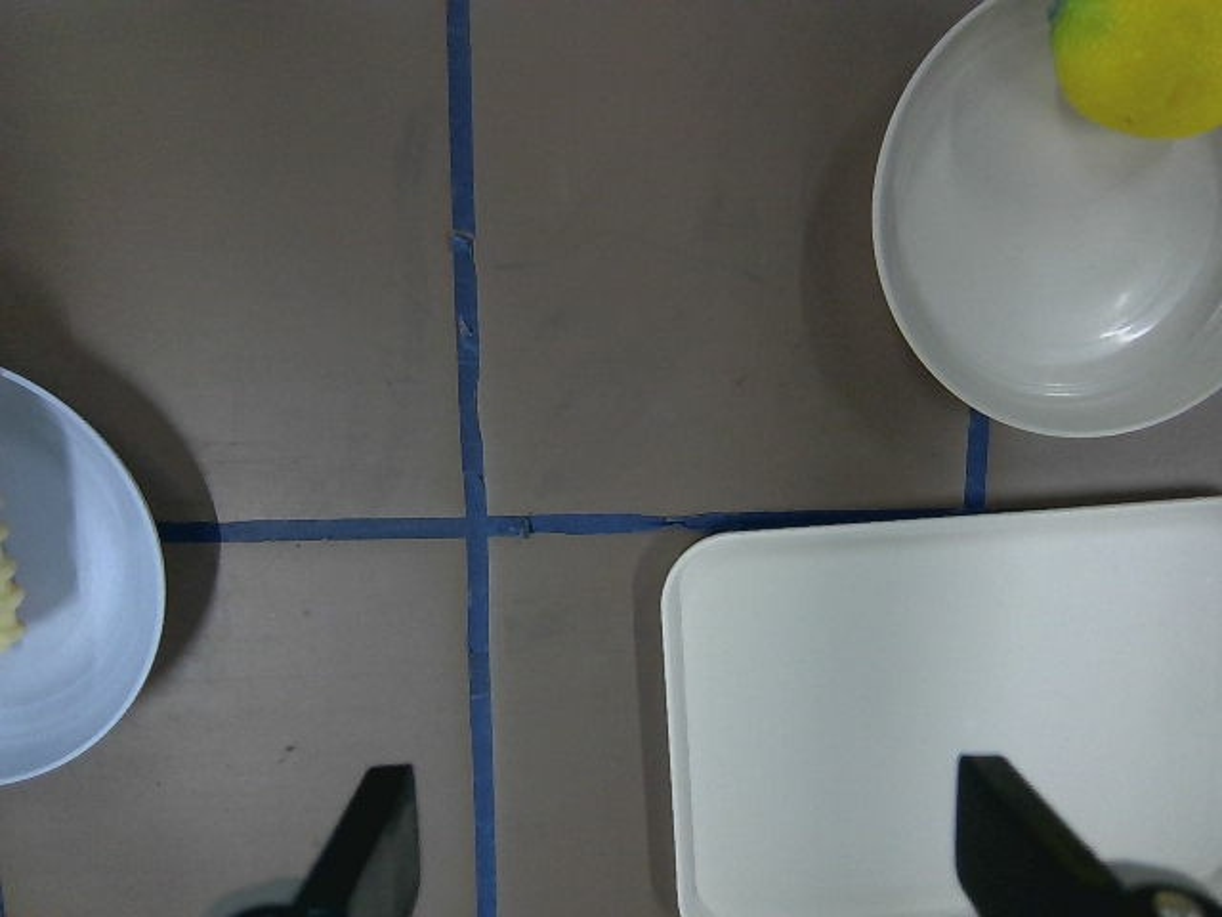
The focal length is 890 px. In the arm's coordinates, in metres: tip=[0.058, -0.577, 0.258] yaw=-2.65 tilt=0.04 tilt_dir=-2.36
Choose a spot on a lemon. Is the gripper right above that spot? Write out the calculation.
Lemon: pixel (1138, 62)
Where the gripper would land: (621, 525)
Offset right in the picture ~ 0.202 m
Offset up in the picture ~ 0.188 m
Picture right, in the arm's axes = (cos(yaw), sin(yaw)) = (cos(-2.65), sin(-2.65)) = (-0.882, -0.472)
Picture up, in the arm's axes = (-sin(yaw), cos(yaw)) = (0.472, -0.882)
Move = offset right * picture right + offset up * picture up = 0.202 * (-0.882, -0.472) + 0.188 * (0.472, -0.882) = (-0.089, -0.261) m
New position = tip + move = (0.058, -0.577) + (-0.089, -0.261) = (-0.031, -0.838) m
Distance to move = sqrt((-0.089)**2 + (-0.261)**2) = 0.276 m
Lined up (within 0.02 m)? 0.276 >= 0.02, so no
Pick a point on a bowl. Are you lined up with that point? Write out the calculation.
Bowl: pixel (83, 543)
Where the gripper would land: (621, 525)
Offset right in the picture ~ -0.249 m
Offset up in the picture ~ -0.002 m
Picture right, in the arm's axes = (cos(yaw), sin(yaw)) = (cos(-2.65), sin(-2.65)) = (-0.882, -0.472)
Picture up, in the arm's axes = (-sin(yaw), cos(yaw)) = (0.472, -0.882)
Move = offset right * picture right + offset up * picture up = -0.249 * (-0.882, -0.472) + (-0.002) * (0.472, -0.882) = (0.219, 0.119) m
New position = tip + move = (0.058, -0.577) + (0.219, 0.119) = (0.277, -0.458) m
Distance to move = sqrt(0.219**2 + 0.119**2) = 0.249 m
Lined up (within 0.02 m)? 0.249 >= 0.02, so no
